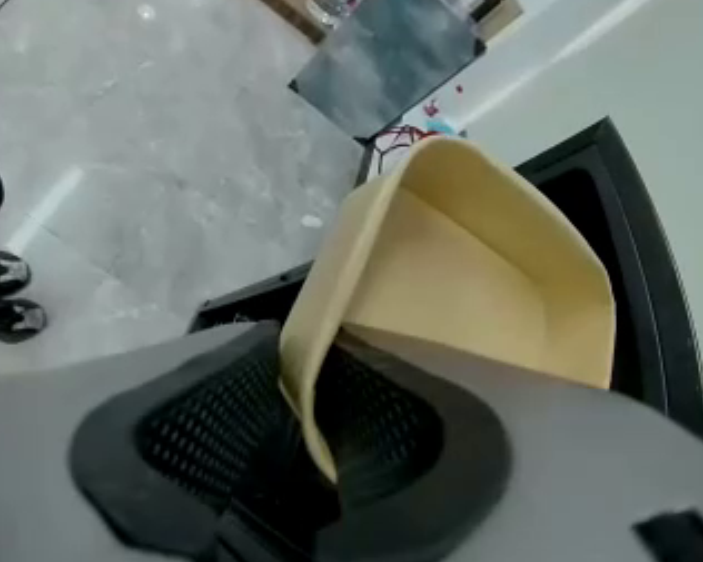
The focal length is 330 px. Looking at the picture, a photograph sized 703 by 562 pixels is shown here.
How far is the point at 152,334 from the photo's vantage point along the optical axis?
911 millimetres

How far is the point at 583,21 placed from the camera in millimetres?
903

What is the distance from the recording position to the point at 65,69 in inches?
29.59

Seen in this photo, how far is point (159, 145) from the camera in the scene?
98.2 centimetres

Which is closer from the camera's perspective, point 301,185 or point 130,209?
point 130,209

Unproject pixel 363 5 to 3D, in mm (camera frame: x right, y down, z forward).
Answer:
(85, -1062, 1024)

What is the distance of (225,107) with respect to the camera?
1.191 m

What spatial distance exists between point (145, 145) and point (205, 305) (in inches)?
23.38

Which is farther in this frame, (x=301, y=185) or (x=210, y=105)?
(x=301, y=185)

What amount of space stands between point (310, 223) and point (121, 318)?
797 millimetres

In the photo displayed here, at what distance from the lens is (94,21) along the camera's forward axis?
813 millimetres

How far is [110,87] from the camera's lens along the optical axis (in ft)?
2.848

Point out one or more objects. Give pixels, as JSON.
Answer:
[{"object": "container", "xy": [470, 269]}, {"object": "black fridge", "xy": [655, 274]}]

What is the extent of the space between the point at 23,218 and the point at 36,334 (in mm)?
329

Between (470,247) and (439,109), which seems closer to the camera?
(470,247)

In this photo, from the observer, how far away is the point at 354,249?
10.7cm

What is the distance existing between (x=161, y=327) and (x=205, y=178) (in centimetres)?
53.8

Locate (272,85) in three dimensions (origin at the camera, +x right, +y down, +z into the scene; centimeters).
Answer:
(-37.0, -92.4, 138.2)
